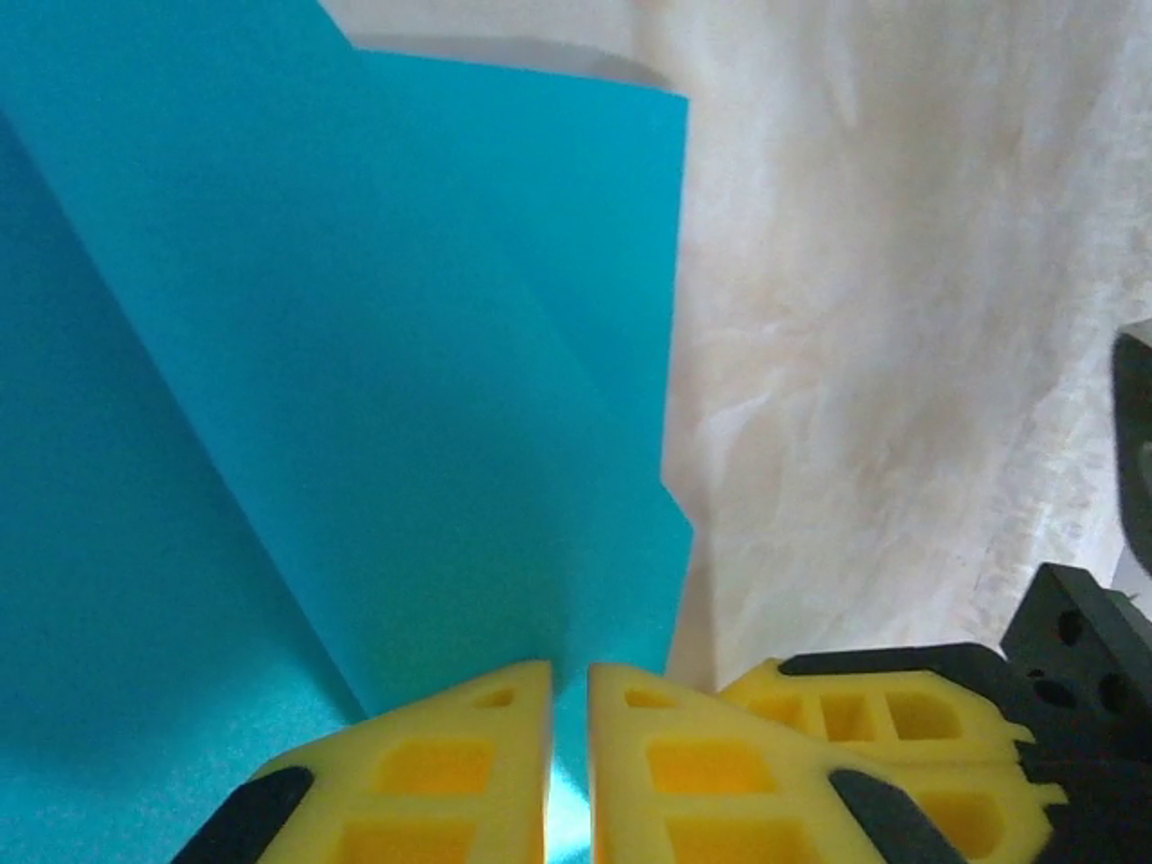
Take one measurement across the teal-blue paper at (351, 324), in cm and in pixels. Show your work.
True span ≈ 3.4 cm
Edge pixels: (191, 419), (493, 241)
Span in pixels = √((493 − 191)² + (419 − 241)²) = 351 px
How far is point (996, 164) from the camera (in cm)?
17.0
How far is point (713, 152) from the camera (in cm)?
10.0
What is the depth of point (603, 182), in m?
0.086
